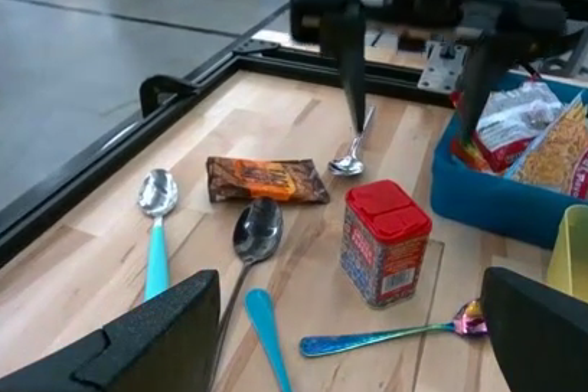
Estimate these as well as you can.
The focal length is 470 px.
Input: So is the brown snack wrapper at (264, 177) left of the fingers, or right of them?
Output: left
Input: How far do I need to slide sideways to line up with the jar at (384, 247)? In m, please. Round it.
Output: 0.04 metres right
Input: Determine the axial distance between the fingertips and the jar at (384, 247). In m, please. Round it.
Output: 0.21 metres
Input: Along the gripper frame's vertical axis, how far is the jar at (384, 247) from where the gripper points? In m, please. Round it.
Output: 0.09 metres down
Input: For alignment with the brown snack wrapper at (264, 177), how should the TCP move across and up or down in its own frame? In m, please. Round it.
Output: 0.06 metres left and 0.08 metres down
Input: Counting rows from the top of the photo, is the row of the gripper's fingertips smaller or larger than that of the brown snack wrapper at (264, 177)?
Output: larger
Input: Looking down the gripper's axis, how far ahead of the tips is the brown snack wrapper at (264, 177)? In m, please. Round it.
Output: 0.37 metres
